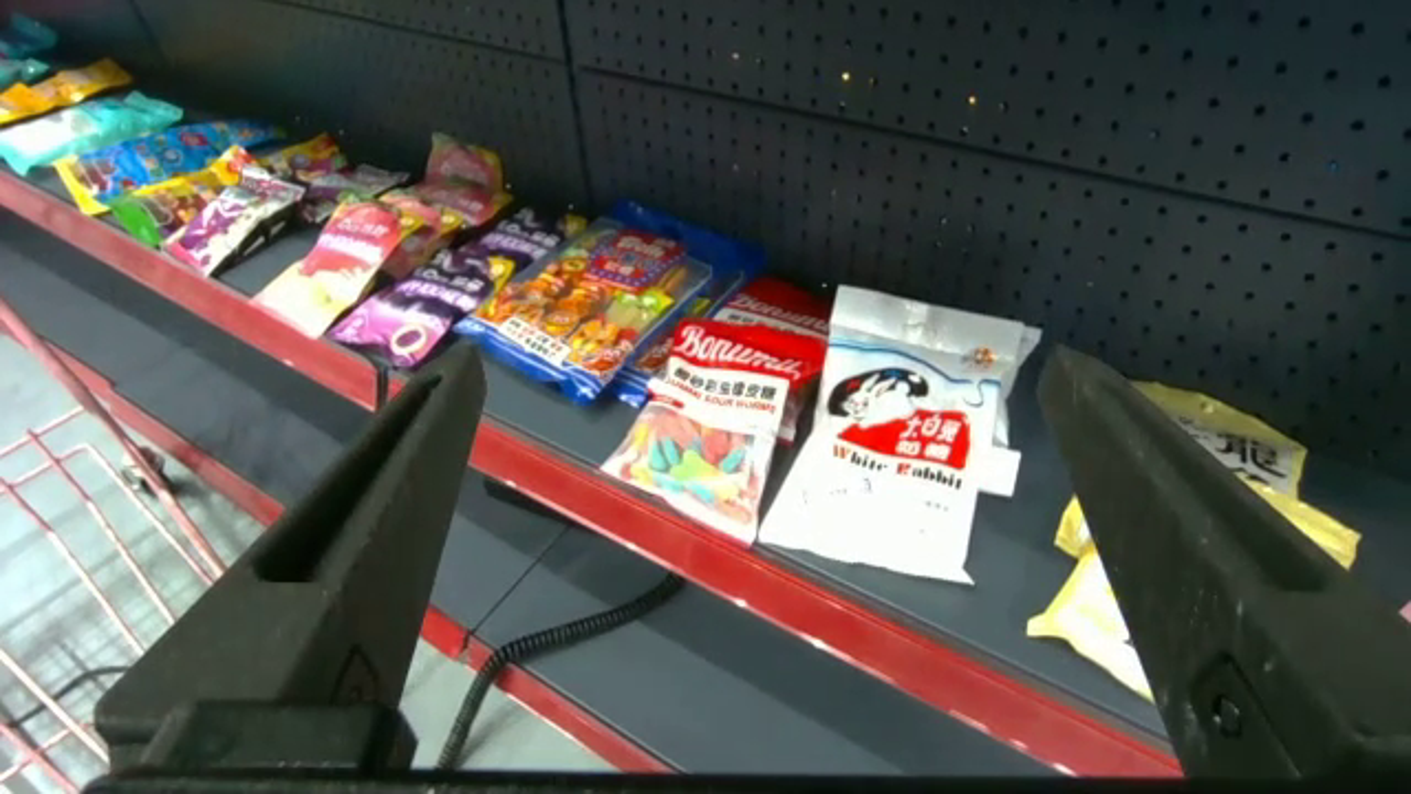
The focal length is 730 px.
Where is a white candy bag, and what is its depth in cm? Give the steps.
Position in the image: (905, 453)
Edges: (816, 414), (1015, 462)
Span in pixels = √((1015 - 816)² + (462 - 414)²) = 205 px
Physical span ≈ 13.5 cm
Depth = focal length · physical span / span in pixels = 730 · 13.5 / 205 = 48.1 cm
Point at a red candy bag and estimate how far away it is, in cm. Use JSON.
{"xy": [693, 455], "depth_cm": 50.8}
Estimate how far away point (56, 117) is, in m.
0.94
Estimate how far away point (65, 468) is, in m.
1.18
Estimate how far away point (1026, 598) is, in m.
0.44
